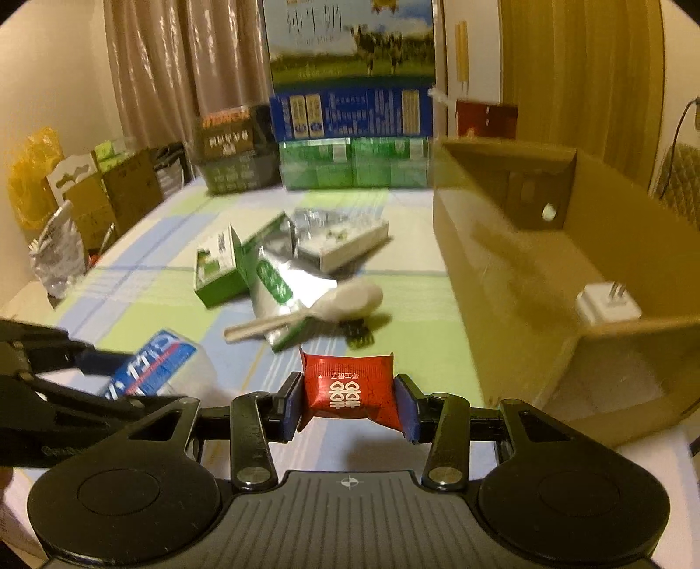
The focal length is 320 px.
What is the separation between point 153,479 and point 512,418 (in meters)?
0.086

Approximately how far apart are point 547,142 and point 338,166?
0.511 m

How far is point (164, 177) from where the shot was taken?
133.0 centimetres

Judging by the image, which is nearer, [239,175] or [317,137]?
[317,137]

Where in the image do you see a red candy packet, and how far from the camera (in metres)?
(351, 388), 0.132 metres

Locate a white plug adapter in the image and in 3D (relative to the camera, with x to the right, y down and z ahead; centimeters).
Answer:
[605, 303], at (24.8, 0.2, 24.5)

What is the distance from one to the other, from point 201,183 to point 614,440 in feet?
2.866

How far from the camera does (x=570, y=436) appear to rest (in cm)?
6.2

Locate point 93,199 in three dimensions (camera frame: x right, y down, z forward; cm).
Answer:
(-98.3, -39.4, 92.6)

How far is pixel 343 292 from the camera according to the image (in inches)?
11.02

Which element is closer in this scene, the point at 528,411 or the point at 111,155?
the point at 528,411

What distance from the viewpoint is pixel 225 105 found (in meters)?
1.359

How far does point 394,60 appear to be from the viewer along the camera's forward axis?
1.326 feet

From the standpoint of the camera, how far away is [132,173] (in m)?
1.075

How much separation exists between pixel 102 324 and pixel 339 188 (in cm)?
45.4

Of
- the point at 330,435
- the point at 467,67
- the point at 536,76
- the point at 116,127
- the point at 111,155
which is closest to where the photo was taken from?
the point at 330,435

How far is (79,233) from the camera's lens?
909 mm

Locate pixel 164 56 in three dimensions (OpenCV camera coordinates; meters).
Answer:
(-0.974, -1.295, 1.150)

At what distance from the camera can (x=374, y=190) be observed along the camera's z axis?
0.559m
